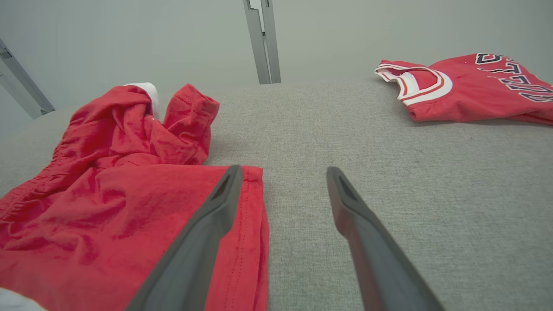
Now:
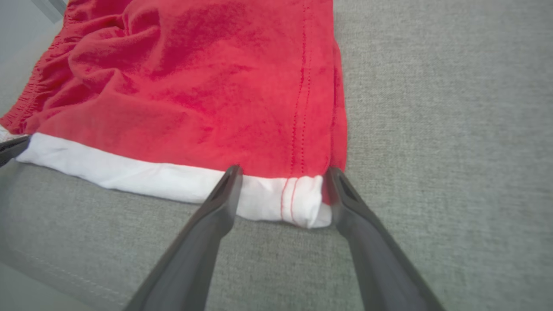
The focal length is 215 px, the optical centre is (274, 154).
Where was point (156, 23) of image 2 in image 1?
[123, 196]
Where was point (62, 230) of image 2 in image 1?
out of view
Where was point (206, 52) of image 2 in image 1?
[163, 222]
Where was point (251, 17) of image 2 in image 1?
[201, 198]
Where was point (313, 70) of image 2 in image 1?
[245, 249]
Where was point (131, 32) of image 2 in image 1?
[101, 199]
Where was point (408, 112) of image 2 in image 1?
[313, 291]
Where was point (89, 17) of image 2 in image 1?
[64, 176]
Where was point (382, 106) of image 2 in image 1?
[296, 284]
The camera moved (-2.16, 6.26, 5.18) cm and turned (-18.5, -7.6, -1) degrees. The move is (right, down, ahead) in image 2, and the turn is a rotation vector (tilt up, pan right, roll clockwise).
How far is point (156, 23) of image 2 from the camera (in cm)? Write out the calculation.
Same point in image 1: (123, 196)
Lens distortion: small
Corrected for the turn = (123, 196) rotated by (18.5, 7.6, 1) degrees = (163, 123)
Disparity in y = 123 − 23 = 100 px
Pixels from centre = 123 − 154 = -31 px
Depth = (focal length × move down − pixels from centre × move ahead) / disparity = (215 × 6.26 − (-31) × 5.18) / 100 = (1345.9 − (-160.58)) / 100 = 1506.48 / 100 = 15.1 cm
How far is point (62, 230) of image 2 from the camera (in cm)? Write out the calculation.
Same point in image 1: out of view, so can't triangulate
Depth by eye ≈ 13.4 cm
